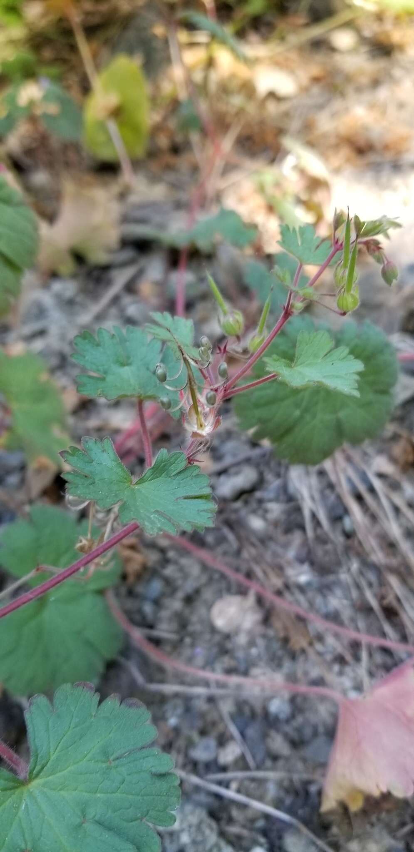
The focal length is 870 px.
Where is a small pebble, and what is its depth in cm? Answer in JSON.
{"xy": [236, 613], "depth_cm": 21.5}
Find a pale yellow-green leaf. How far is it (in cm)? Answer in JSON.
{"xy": [118, 108], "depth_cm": 33.0}
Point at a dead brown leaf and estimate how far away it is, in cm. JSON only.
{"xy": [80, 228], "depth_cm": 30.4}
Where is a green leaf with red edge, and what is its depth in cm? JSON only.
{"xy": [318, 404], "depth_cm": 20.0}
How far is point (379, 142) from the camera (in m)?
0.323
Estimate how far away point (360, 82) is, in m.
0.350
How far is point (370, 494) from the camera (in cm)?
23.1
